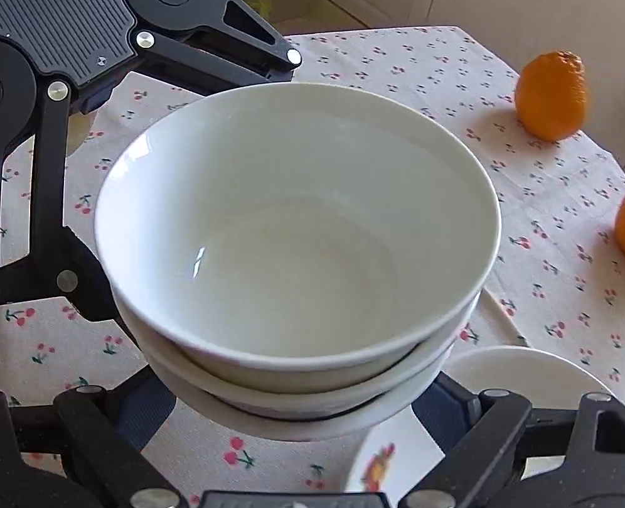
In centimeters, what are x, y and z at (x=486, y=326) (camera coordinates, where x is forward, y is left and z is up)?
(28.4, -11.1, -4.6)

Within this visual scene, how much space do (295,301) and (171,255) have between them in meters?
0.039

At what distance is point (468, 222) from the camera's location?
120 millimetres

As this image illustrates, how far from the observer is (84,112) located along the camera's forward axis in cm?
14.6

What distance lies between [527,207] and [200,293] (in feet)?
1.028

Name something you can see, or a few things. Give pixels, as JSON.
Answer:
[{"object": "plate", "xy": [518, 380]}]

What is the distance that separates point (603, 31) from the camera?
2.715 ft

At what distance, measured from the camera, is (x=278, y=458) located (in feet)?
0.705

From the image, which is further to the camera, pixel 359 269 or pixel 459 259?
pixel 359 269

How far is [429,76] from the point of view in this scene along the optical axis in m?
0.464

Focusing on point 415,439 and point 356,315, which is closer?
point 356,315

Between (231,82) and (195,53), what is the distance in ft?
0.062

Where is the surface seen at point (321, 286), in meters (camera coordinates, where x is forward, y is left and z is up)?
(0.144, -0.003, -0.010)

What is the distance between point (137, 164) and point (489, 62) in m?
0.522

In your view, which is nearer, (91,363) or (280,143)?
(280,143)

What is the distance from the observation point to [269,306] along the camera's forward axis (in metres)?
0.139

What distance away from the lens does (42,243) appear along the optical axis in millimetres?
127

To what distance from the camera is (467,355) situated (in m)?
0.215
